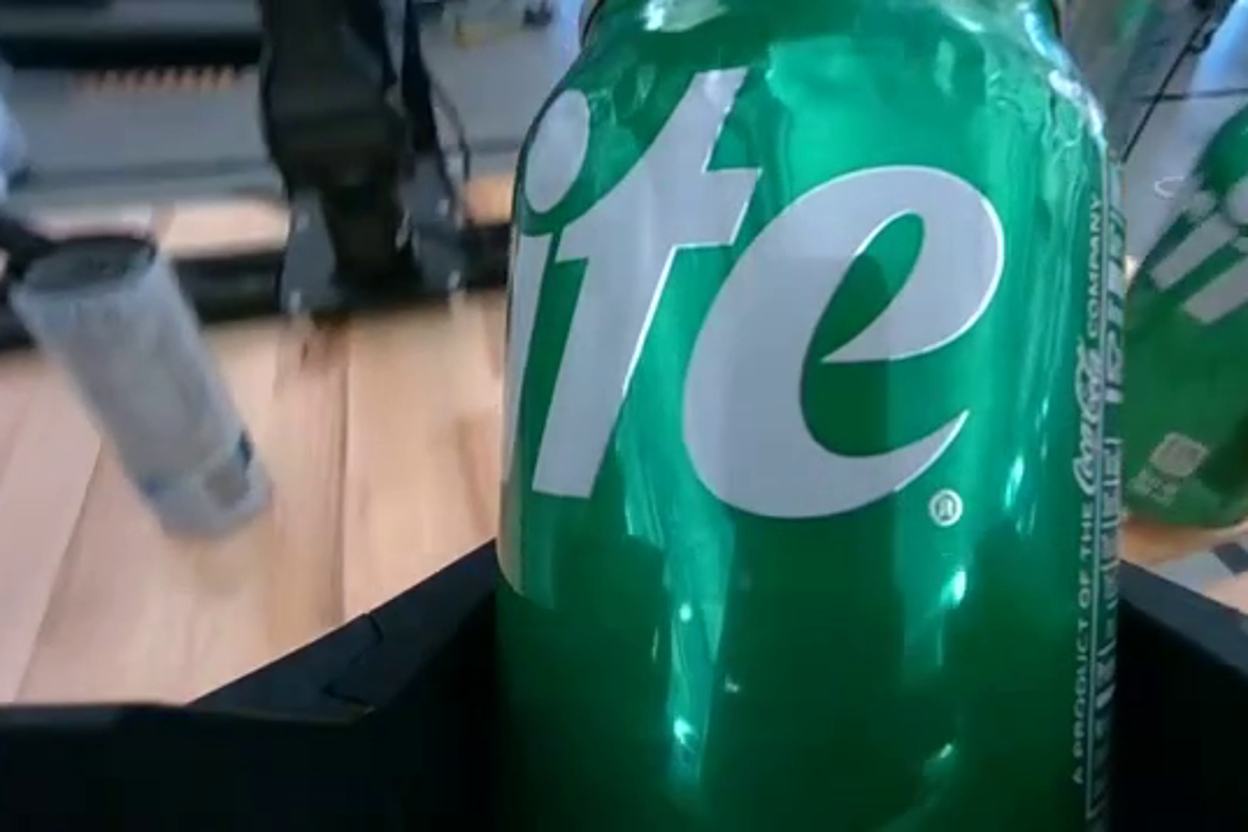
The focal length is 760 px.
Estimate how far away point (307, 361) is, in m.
0.51
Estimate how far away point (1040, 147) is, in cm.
6.2
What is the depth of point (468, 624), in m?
0.08
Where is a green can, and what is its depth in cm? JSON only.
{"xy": [814, 498], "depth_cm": 5.8}
